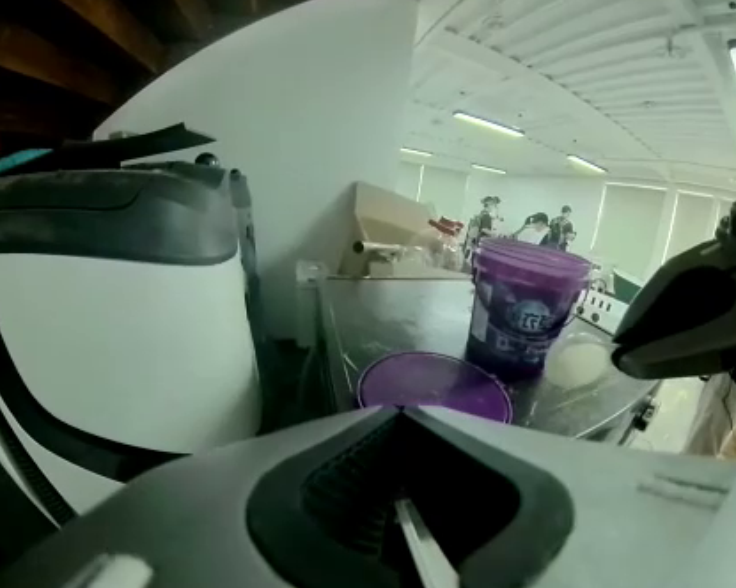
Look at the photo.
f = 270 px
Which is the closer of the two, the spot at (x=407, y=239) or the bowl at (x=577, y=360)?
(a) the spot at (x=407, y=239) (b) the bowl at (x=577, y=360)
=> b
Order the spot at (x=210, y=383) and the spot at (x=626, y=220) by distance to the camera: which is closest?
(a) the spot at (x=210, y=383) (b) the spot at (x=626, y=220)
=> a
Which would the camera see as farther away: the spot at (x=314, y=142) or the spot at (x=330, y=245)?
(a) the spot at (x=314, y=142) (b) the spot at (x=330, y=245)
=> b
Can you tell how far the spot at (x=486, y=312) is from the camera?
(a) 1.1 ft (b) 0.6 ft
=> a
